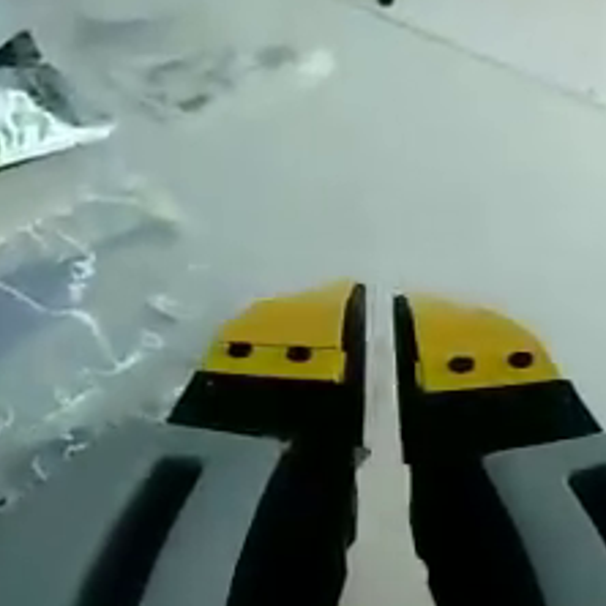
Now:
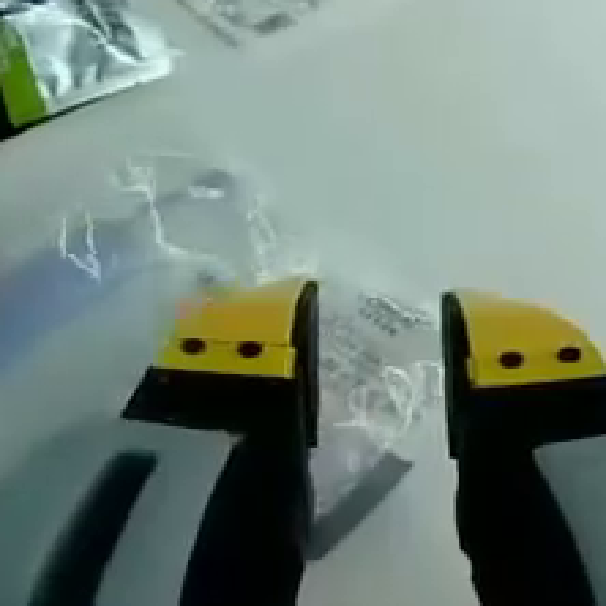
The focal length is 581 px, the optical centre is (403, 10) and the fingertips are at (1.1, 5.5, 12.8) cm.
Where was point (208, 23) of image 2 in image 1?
[136, 100]
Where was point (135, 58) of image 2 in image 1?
[72, 124]
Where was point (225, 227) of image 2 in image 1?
[167, 276]
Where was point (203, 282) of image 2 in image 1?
[151, 323]
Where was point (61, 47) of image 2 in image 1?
[2, 110]
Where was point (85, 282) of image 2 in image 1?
[33, 317]
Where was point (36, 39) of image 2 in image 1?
out of view
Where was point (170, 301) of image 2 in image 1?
[117, 338]
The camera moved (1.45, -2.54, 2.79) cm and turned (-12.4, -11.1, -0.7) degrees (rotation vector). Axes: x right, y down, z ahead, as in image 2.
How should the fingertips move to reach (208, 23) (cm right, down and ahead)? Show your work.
Same point in image 1: (136, 100)
Lens distortion: too large to triangulate
Estimated depth ≈ 29.6 cm
Right of the camera ≈ -10.4 cm
Down from the camera ≈ 0.7 cm
Offset = (right, down, depth) - fingertips = (-10.4, 0.7, 29.6) - (1.1, 5.5, 12.8) = (-11.5, -4.8, 16.8) cm
Would the fingertips close on that exact spot? no
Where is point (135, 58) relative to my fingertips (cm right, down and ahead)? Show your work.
Same point in image 1: (72, 124)
Lens distortion: too large to triangulate
Estimated depth ≈ 25.0 cm
Right of the camera ≈ -12.6 cm
Down from the camera ≈ 2.2 cm
Offset = (right, down, depth) - fingertips = (-12.6, 2.2, 25.0) - (1.1, 5.5, 12.8) = (-13.7, -3.3, 12.2) cm
Would the fingertips close on that exact spot? no
